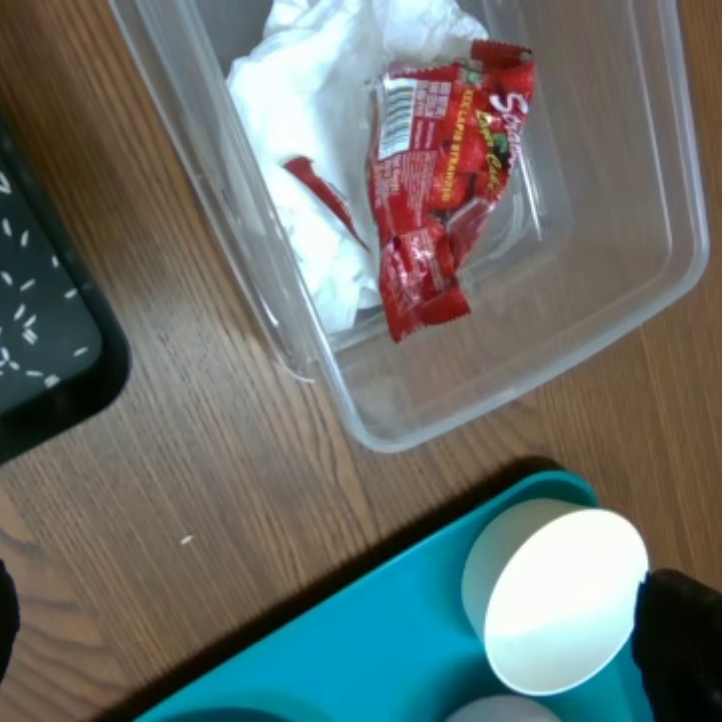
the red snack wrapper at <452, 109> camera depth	27.1 cm
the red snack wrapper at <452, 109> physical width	6.1 cm
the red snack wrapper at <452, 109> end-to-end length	11.7 cm
